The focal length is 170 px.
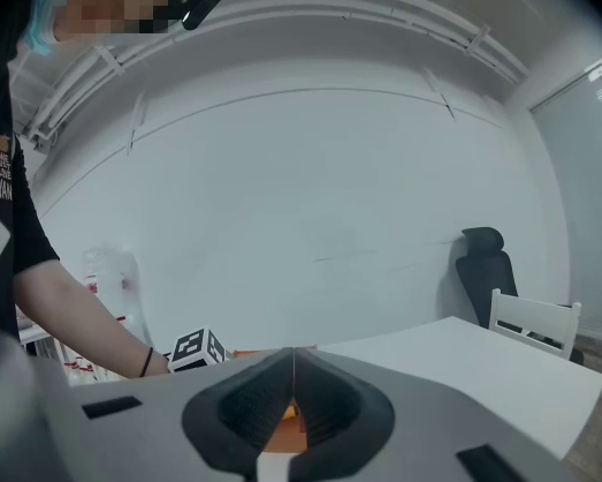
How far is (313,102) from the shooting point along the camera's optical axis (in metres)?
0.956

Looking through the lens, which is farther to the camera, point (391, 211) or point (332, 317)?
point (391, 211)

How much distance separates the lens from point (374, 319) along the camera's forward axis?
2.611ft

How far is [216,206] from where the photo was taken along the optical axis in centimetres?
86.5

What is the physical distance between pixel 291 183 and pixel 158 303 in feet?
3.354

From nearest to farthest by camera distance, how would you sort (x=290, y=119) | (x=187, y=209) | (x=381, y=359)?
(x=381, y=359) → (x=187, y=209) → (x=290, y=119)

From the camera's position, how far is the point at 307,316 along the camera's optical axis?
2.617ft

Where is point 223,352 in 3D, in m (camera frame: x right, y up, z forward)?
(-0.130, -0.184, 0.242)

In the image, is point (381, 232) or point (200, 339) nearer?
point (200, 339)

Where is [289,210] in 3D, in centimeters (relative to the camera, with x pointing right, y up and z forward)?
(-5.7, 15.2, 86.1)

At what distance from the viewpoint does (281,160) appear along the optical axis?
896 mm

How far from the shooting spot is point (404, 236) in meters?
0.851

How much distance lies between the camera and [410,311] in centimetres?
80.1

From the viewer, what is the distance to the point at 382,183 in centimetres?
88.7

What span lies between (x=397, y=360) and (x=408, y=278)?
1.807 feet

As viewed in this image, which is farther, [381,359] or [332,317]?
[332,317]

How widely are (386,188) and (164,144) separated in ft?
4.653

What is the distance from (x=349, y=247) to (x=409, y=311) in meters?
0.490

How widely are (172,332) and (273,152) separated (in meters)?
1.171

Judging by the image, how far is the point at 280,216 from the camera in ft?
2.813

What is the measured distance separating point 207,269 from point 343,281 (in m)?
0.695

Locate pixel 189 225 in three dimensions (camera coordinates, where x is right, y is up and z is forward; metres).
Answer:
(-0.605, 0.095, 0.855)

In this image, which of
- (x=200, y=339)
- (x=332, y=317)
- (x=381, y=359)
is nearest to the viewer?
(x=200, y=339)
